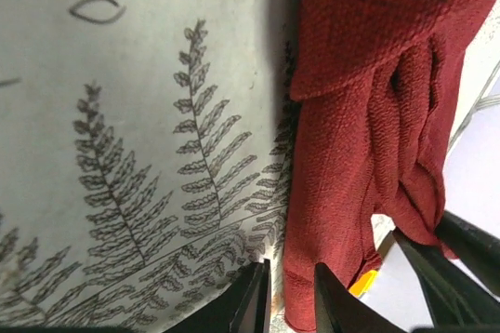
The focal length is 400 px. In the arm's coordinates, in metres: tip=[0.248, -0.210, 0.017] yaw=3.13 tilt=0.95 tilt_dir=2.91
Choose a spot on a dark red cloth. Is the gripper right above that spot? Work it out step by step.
Dark red cloth: pixel (386, 36)
Spot straight below the gripper: (267, 251)
Gap right in the image ≈ 0.020 m
Gap up in the image ≈ 0.088 m
Image right, in the arm's axes = (cos(yaw), sin(yaw)) = (cos(3.13), sin(3.13)) = (-1.000, 0.012)
Image up, in the arm's axes = (-sin(yaw), cos(yaw)) = (-0.012, -1.000)
Move = gap right × image right + gap up × image up = 0.020 × (-1.000, 0.012) + 0.088 × (-0.012, -1.000) = (-0.021, -0.088) m
Target = tip + move = (0.248, -0.210) + (-0.021, -0.088) = (0.227, -0.298) m
Length of the move = √((-0.021)² + (-0.088)²) = 0.090 m
Lined up (within 0.02 m)? 0.090 ≥ 0.02, so no
